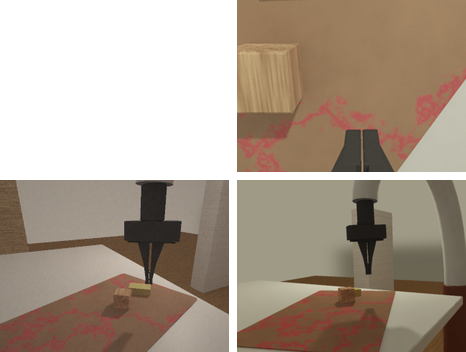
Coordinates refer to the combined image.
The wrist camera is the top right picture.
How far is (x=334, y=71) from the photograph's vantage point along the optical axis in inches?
8.51

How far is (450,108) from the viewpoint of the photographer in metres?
0.226

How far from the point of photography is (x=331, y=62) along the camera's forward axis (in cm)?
21.4

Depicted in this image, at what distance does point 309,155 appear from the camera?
0.240 meters

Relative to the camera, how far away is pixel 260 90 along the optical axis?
0.177 metres

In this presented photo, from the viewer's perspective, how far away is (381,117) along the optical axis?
0.227 metres

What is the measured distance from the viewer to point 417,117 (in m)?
0.226

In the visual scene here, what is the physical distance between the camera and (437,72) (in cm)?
21.5
